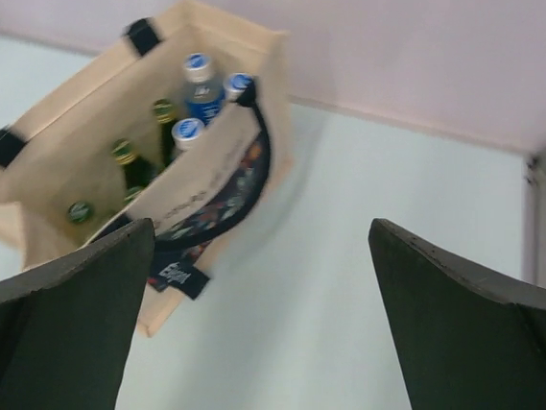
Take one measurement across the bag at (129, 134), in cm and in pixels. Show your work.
Physical size ~ 24.0 cm
Edge pixels: (62, 85), (245, 217)
Size in pixels = sqrt((245 - 62)**2 + (217 - 85)**2) = 226 px
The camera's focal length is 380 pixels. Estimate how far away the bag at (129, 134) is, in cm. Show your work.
Depth = focal length * physical size / size in pixels = 380 * 24.0 / 226 = 40.4 cm
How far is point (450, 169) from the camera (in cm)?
58.9
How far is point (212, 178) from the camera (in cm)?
39.1
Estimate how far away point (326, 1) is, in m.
0.509
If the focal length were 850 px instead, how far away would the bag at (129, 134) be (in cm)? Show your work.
Depth = focal length * physical size / size in pixels = 850 * 24.0 / 226 = 90.3 cm
